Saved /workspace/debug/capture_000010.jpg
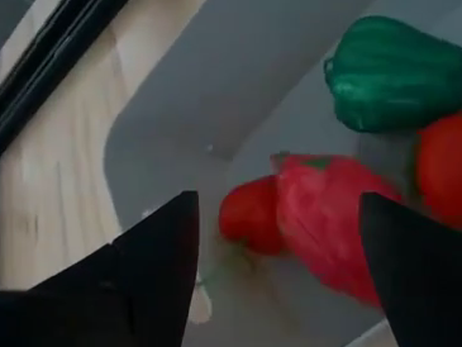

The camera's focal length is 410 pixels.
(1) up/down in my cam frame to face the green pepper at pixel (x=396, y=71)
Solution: up
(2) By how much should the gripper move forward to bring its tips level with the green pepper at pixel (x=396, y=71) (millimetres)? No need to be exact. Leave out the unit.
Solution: 67
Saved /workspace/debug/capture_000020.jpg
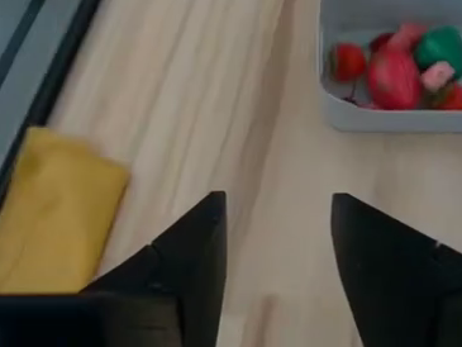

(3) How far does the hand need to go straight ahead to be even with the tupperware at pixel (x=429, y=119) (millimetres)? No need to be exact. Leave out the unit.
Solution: 265
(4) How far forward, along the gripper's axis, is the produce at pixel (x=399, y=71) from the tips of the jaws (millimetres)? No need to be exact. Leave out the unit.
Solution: 304
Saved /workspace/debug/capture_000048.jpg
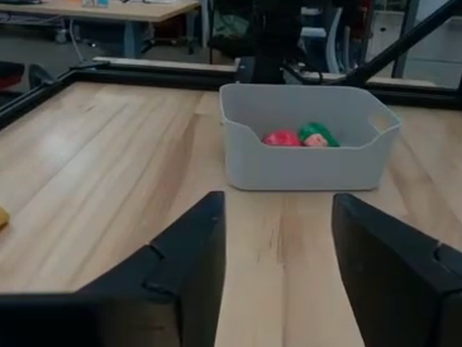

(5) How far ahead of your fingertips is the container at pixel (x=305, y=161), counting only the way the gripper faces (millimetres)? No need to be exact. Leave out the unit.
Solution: 313
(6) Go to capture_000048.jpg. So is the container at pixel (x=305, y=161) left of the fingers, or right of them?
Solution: right
